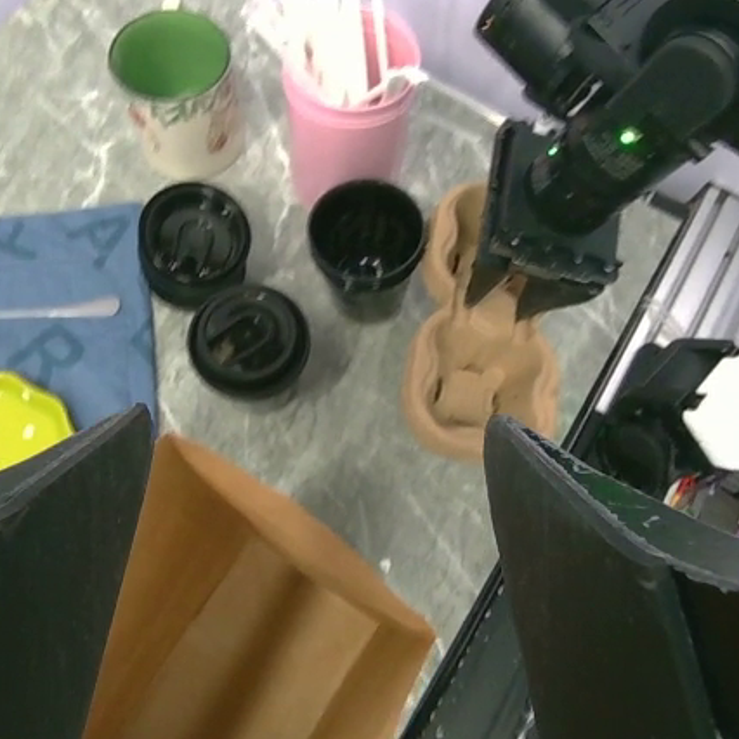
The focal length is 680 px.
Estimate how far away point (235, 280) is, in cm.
57.5
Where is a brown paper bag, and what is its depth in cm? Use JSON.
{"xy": [259, 646], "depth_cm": 50.2}
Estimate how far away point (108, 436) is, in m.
0.126
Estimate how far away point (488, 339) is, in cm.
48.8
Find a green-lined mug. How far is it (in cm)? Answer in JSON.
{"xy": [169, 58], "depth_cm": 60.5}
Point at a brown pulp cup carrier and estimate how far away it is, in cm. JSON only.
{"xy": [481, 365], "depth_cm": 50.8}
